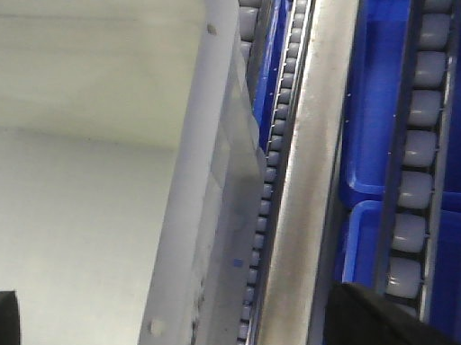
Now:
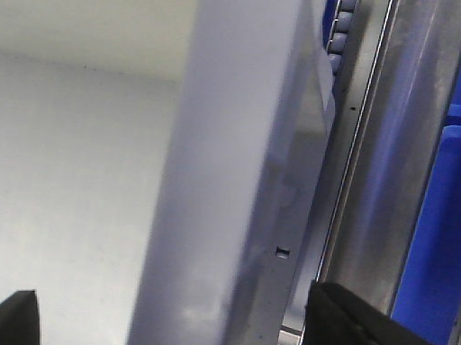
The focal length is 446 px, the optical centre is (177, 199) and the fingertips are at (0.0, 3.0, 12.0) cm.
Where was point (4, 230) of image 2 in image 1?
[16, 265]
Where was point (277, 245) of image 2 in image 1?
[233, 258]
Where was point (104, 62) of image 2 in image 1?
[105, 133]
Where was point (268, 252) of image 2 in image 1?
[227, 265]
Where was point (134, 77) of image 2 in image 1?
[125, 145]
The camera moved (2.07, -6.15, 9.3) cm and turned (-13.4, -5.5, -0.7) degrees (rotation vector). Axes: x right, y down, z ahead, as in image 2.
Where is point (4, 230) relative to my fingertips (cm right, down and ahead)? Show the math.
Match in image 1: (16, 265)
Lens distortion: small
With the camera's turn undone = (16, 265) rotated by (13.4, 5.5, 0.7) degrees = (64, 158)
Disparity in y = 158 - 230 = -72 px
Pixels from centre = 158 - 199 = -41 px
Depth = (focal length × move down - pixels from centre × move ahead) / disparity = (446 × (-6.15) - (-41) × 9.3) / (-72) = (-2742.9 - (-381.3)) / (-72) = -2361.6 / (-72) = 32.8 cm
Right of the camera = (x - centre x) × depth / focal length = (4 - 177) × 32.8 / 446 = -12.7 cm
Down from the camera = (y - centre y) × depth / focal length = (230 - 199) × 32.8 / 446 = 2.3 cm
Offset = (right, down, depth) - fingertips = (-12.7, 2.3, 32.8) - (0.0, 3.0, 12.0) = (-12.7, -0.7, 20.8) cm
Is that point where the fingertips would close? no
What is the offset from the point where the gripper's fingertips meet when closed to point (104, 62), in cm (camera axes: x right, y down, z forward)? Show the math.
Match in image 1: (105, 133)
Lens distortion: small
With the camera's turn undone = (105, 133) rotated by (13.4, 5.5, 0.7) degrees = (147, 21)
Disparity in x = 147 - 104 = 43 px
Pixels from centre = 147 - 177 = -30 px
Depth = (focal length × move right - pixels from centre × move ahead) / disparity = (446 × 2.07 - (-30) × 9.3) / 43 = (923.22 - (-279)) / 43 = 1202.22 / 43 = 28.0 cm
Right of the camera = (x - centre x) × depth / focal length = (104 - 177) × 28.0 / 446 = -4.6 cm
Down from the camera = (y - centre y) × depth / focal length = (62 - 199) × 28.0 / 446 = -8.6 cm
Offset = (right, down, depth) - fingertips = (-4.6, -8.6, 28.0) - (0.0, 3.0, 12.0) = (-4.6, -11.6, 16.0) cm
Is that point where the fingertips would close? no
